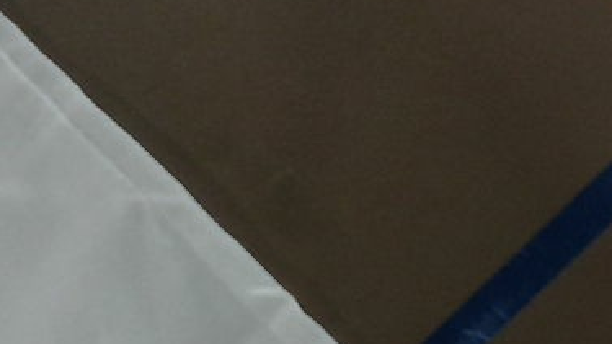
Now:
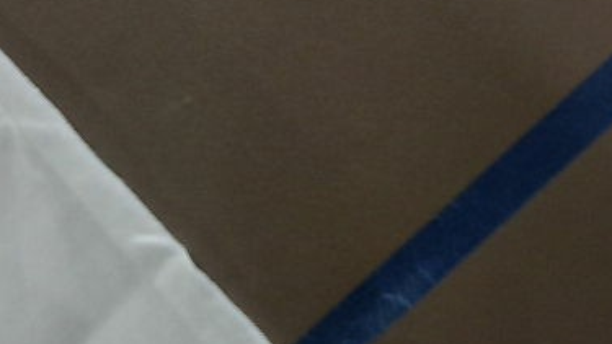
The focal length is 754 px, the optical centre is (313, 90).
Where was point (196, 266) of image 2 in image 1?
[305, 312]
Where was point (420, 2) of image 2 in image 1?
[486, 80]
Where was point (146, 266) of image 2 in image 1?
[262, 314]
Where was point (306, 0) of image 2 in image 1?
[387, 82]
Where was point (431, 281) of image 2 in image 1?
[506, 318]
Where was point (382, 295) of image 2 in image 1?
[463, 331]
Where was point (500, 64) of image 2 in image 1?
[557, 131]
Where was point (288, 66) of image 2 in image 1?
[374, 139]
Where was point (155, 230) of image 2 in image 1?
[269, 283]
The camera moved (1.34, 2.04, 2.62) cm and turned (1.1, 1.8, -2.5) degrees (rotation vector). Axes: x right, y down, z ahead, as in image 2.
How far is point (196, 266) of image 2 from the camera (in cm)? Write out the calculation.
Same point in image 1: (305, 312)
Lens distortion: small
With the camera's turn undone = (305, 312) rotated by (-1.1, -1.8, 2.5) degrees = (271, 327)
Parallax in x = 271 - 196 = 75 px
Pixels from centre = 271 - 313 = -42 px
Depth = (focal length × move right - pixels from centre × move ahead) / parallax = (754 × 1.34 - (-42) × 2.62) / 75 = (1010.36 - (-110.04)) / 75 = 1120.4 / 75 = 14.9 cm
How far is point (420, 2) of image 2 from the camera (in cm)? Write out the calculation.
Same point in image 1: (486, 80)
Lens distortion: small
With the camera's turn undone = (486, 80) rotated by (-1.1, -1.8, 2.5) degrees = (461, 101)
Parallax in y = 101 - 2 = 99 px
Pixels from centre = 101 - 90 = 11 px
Depth = (focal length × move down - pixels from centre × move ahead) / parallax = (754 × 2.04 - 11 × 2.62) / 99 = (1538.16 - 28.82) / 99 = 1509.34 / 99 = 15.2 cm
